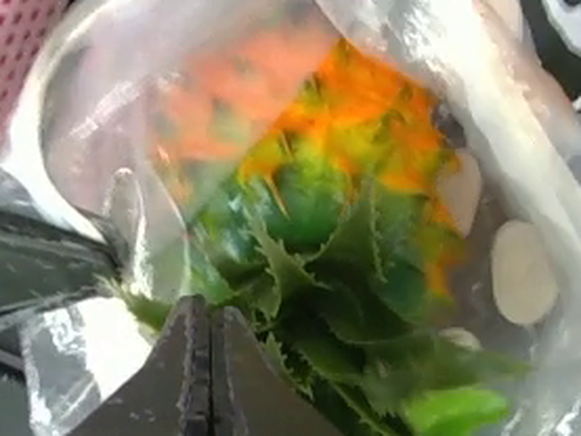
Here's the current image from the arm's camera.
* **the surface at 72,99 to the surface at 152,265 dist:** 4.3 centimetres.
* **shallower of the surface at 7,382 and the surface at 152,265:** The surface at 152,265.
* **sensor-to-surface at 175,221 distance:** 18.8 centimetres.
